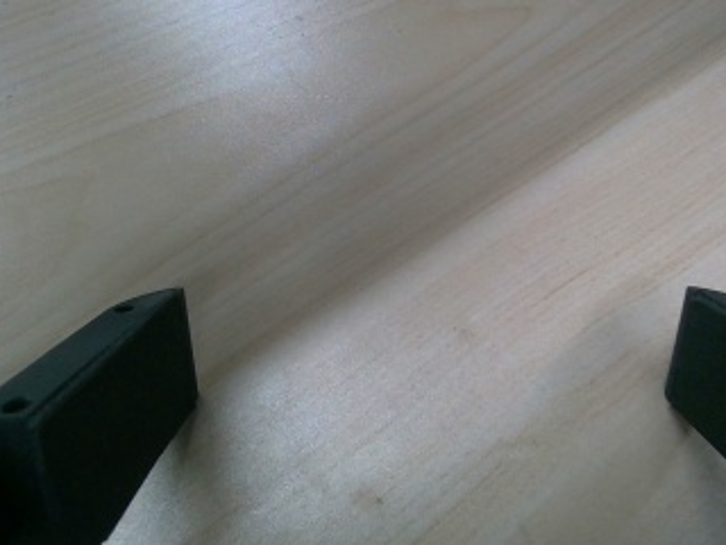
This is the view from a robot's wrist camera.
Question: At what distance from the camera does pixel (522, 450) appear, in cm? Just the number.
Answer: 11.3

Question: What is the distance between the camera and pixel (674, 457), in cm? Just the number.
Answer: 10.2

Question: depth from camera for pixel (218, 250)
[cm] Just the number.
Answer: 13.4

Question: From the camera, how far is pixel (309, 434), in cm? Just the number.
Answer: 11.6

